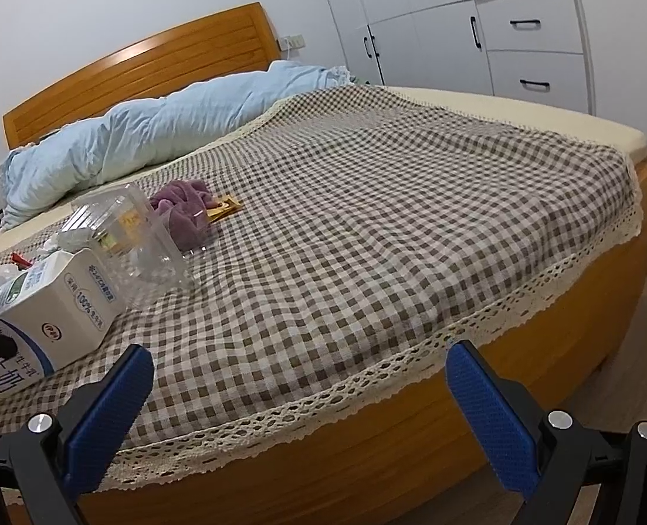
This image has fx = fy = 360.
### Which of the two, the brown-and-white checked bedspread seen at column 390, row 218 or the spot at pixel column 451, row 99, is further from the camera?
The spot at pixel column 451, row 99

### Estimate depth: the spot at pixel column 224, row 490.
23.1 centimeters

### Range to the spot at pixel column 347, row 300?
24.5 centimeters

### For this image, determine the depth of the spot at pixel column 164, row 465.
19.9 centimeters

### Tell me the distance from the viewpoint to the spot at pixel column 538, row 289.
25.4 centimeters

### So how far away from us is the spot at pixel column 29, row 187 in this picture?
102.5 centimeters

